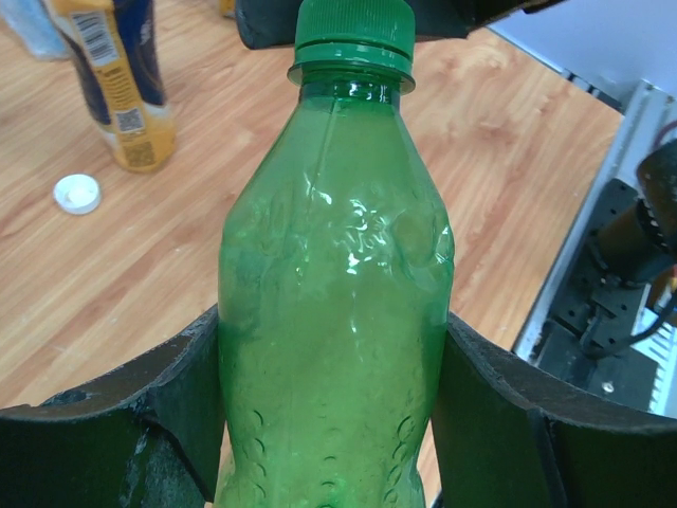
<question>If a cord tied at the lens exactly reached the green bottle @ x=335, y=234, would it be too short for the loose white cap @ x=78, y=194?</question>
<answer>Yes.</answer>
<question>A crop window starts centred on the image; to move it farther from the loose white cap @ x=78, y=194, should it slide left or right?</question>
<answer>Right.</answer>
<question>A vertical partition drawn in the image halfway between the loose white cap @ x=78, y=194 and the green bottle @ x=335, y=234 splits the picture in two. Which part holds the green bottle @ x=335, y=234: left or right?</question>
<answer>Right.</answer>
<question>Would `dist(the green bottle @ x=335, y=234) < dist(the loose white cap @ x=78, y=194)` evaluate to true, with dist measured from the camera?</question>
<answer>Yes.</answer>
